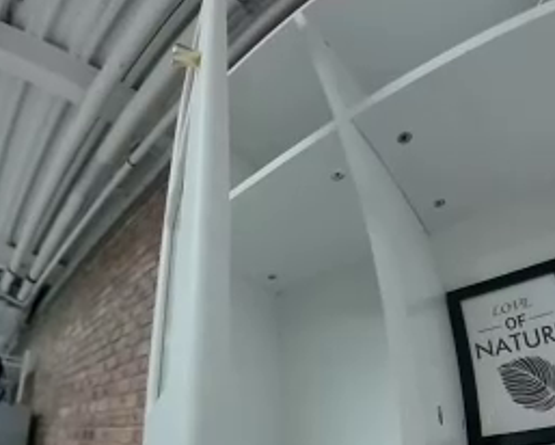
Which of the two, the door @ (195, 279) or point (268, 167), is further from the camera?
point (268, 167)
Is point (337, 145) out past 860 mm from the camera? Answer yes or no.
No
Determine whether point (89, 96) is located at a distance greater than 600 mm from the camera. Answer yes or no.
Yes
